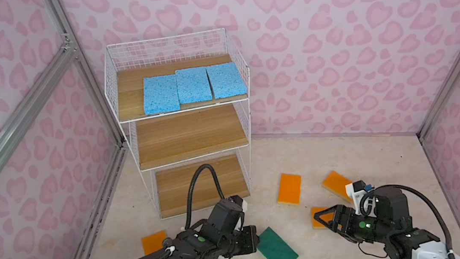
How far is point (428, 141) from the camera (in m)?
1.245
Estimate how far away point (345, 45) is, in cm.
98.9
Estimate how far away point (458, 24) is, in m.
0.935
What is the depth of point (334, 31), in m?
0.960
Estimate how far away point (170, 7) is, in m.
0.899
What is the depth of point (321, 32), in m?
0.960
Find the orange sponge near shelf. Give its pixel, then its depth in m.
(289, 186), 1.073 m
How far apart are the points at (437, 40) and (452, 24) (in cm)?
5.7
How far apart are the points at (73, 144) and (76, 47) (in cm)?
29.4
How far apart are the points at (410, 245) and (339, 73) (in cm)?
64.5
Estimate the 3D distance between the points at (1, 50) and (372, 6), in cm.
93.9
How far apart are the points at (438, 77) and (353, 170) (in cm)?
41.8
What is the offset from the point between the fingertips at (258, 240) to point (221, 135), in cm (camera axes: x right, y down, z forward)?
-10.2, -28.9, 1.9
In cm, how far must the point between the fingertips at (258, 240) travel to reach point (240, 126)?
31.8
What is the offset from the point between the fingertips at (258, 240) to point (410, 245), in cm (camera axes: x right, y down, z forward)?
28.9, -5.2, -26.1
